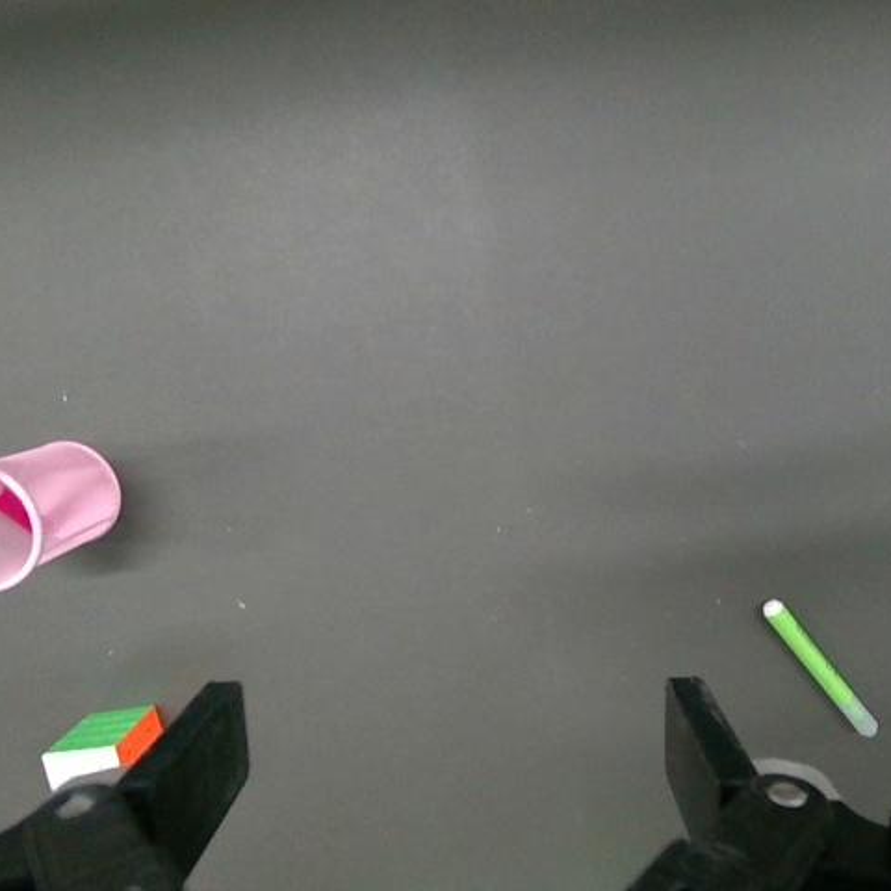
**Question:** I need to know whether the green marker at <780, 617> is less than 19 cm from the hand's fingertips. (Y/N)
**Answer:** N

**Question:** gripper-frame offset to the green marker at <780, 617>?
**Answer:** 21.3 cm to the right, then 8.9 cm down, then 35.4 cm forward

